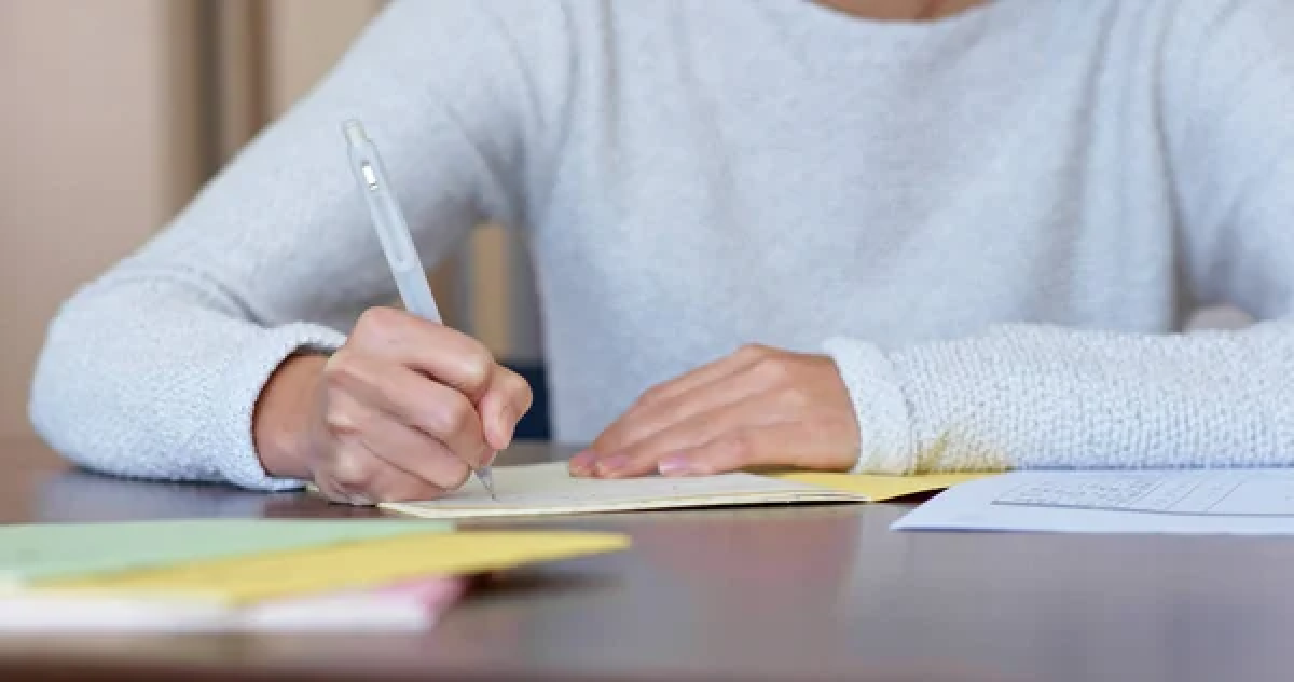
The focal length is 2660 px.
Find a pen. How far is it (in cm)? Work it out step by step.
Pixel: (393, 236)
Edges: (350, 124), (492, 495)
Size in the image = √((492 − 350)² + (495 − 124)²) = 397 px
True size ≈ 14.0 cm
Depth = focal length × true size / size in the image = 2660 × 14.0 / 397 = 93.8 cm
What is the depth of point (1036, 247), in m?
1.350
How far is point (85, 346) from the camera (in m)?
1.105
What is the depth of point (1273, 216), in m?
1.285
